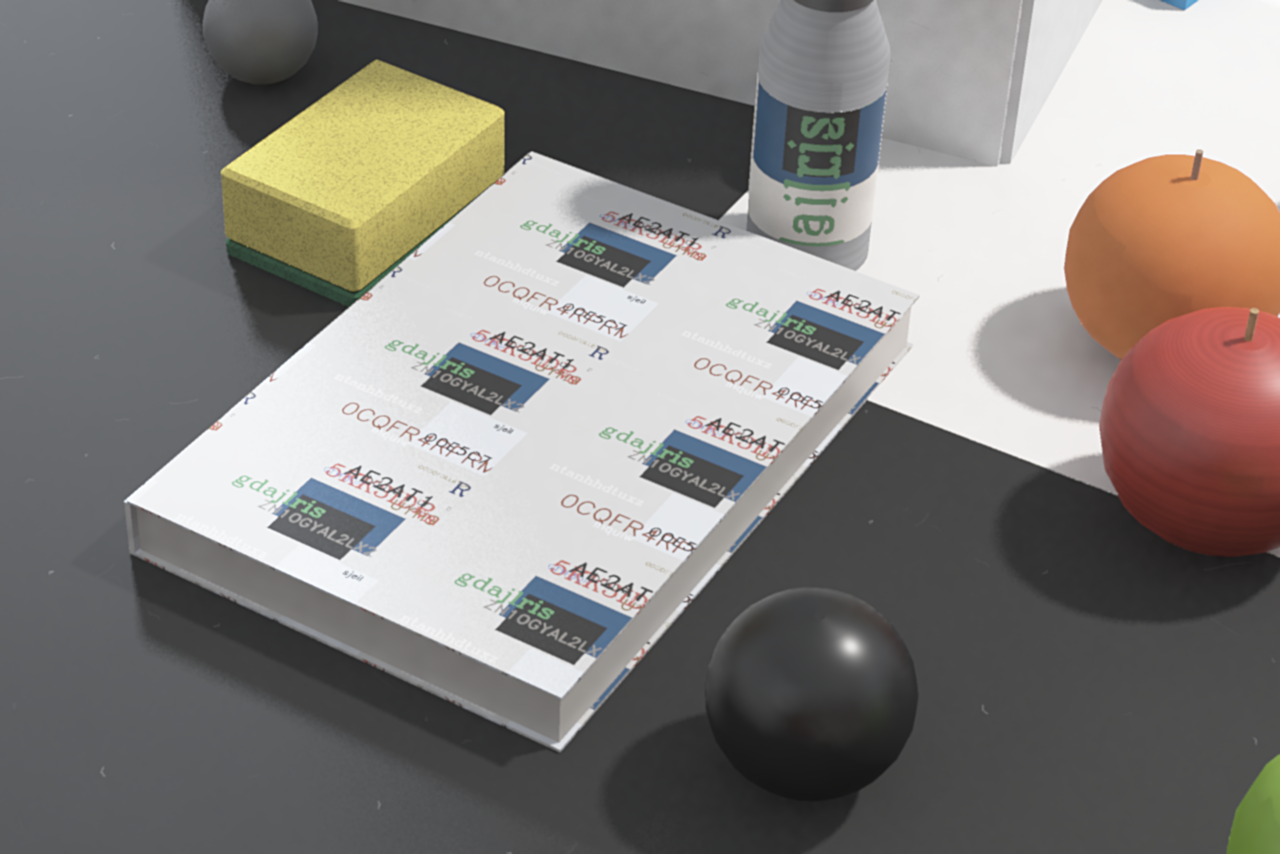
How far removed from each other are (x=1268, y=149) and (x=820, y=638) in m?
0.374

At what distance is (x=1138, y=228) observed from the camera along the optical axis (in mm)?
861

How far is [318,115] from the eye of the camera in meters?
0.936

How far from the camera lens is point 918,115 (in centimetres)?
99.0

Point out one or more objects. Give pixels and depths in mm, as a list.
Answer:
- book (527, 443): 827 mm

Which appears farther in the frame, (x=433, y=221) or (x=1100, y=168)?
(x=1100, y=168)

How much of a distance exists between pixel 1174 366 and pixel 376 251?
266 mm

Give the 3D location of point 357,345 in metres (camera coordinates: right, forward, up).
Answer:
(-0.088, 0.861, 0.025)

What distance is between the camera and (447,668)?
0.768 meters

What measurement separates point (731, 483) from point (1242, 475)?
0.147m

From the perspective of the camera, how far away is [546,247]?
90.5 centimetres

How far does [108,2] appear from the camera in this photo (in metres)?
1.054

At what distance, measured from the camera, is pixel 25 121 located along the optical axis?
3.245ft

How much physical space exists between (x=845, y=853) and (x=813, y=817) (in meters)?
0.015

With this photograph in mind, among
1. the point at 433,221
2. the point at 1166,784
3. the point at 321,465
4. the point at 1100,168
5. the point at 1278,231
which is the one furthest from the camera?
the point at 1100,168

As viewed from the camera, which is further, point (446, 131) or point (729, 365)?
point (446, 131)

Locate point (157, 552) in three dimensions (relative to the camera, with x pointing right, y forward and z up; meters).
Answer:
(-0.141, 0.810, -0.037)

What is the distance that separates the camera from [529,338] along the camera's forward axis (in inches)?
34.13
